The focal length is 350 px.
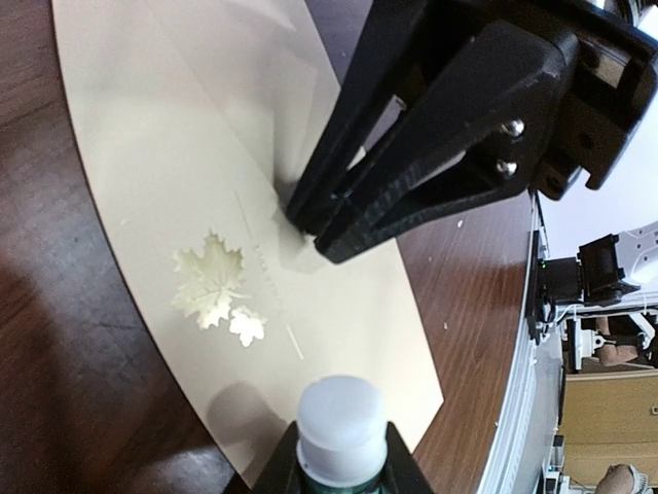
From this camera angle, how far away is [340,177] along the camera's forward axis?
101 millimetres

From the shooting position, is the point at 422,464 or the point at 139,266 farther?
the point at 422,464

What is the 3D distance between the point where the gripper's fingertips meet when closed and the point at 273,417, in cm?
2.1

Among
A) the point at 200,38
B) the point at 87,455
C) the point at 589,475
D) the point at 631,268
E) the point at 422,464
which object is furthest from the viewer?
the point at 589,475

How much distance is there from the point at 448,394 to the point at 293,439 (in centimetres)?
13.7

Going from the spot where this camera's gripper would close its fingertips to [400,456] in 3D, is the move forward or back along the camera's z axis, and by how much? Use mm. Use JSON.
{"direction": "back", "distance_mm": 21}

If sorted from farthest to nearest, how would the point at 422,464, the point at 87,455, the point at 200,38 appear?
the point at 422,464 > the point at 200,38 > the point at 87,455

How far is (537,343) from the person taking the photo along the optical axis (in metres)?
0.400

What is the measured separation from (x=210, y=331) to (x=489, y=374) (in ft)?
0.792

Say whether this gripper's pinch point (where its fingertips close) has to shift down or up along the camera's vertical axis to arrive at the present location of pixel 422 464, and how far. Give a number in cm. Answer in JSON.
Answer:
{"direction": "down", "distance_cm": 5.7}

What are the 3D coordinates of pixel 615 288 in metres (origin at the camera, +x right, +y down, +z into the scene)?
(0.355, 0.040, 0.345)

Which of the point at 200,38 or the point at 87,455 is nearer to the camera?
the point at 87,455

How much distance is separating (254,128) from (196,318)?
61 millimetres

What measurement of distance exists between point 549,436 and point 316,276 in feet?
2.346

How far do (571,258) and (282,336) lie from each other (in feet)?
1.530

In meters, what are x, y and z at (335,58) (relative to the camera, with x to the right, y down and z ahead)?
(-0.001, -0.092, 0.143)

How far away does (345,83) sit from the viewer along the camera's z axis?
8.9 centimetres

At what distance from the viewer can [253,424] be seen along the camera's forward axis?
89 millimetres

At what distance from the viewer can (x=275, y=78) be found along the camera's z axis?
0.366 feet

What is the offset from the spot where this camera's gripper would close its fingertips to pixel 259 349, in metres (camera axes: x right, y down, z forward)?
(-0.023, -0.027, 0.001)

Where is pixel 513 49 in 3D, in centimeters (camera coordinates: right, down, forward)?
(4.0, -4.7, 6.2)

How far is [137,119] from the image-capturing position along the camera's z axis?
7.3 cm

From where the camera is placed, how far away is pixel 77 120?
61 millimetres

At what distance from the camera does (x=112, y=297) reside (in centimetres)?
6.6

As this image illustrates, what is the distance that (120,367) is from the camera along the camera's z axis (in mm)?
65
